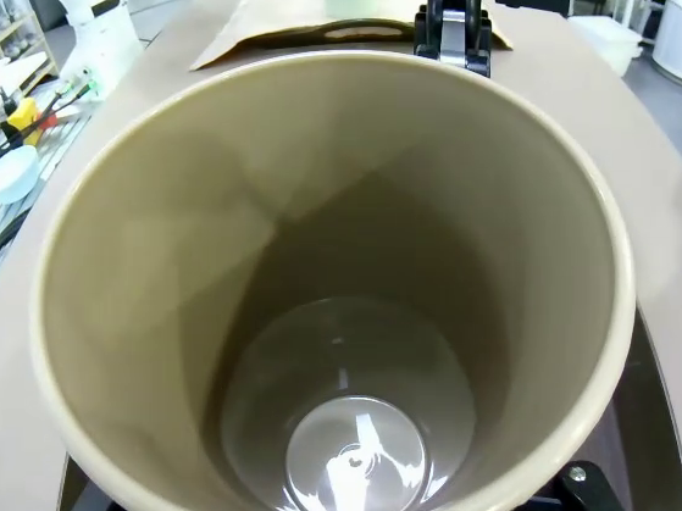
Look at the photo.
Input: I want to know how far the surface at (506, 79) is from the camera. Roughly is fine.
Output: Approximately 15 in.
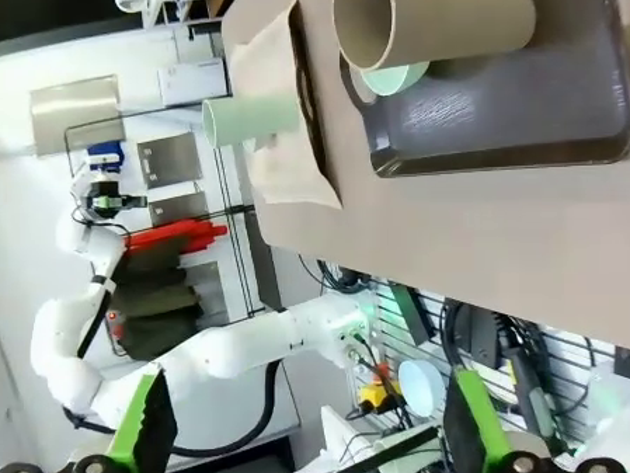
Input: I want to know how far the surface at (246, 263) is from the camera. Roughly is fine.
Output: Approximately 185 in.
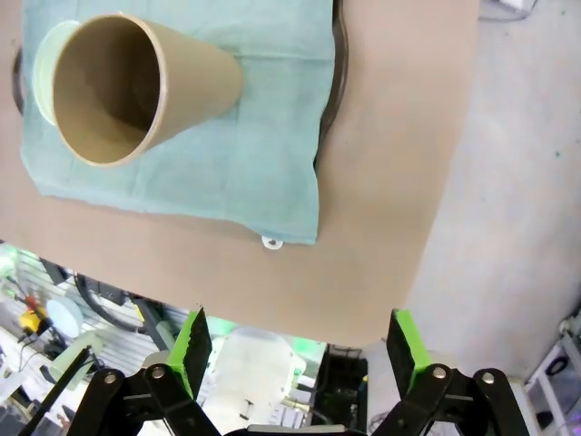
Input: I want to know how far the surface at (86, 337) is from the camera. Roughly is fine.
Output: Approximately 27 in.
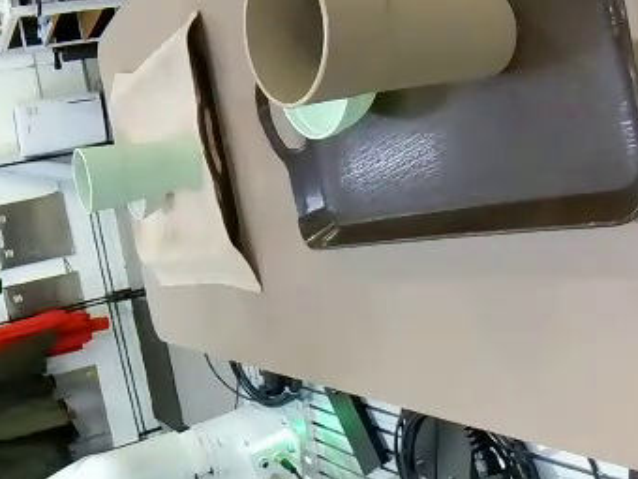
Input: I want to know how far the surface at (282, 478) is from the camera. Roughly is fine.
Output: Approximately 43 in.
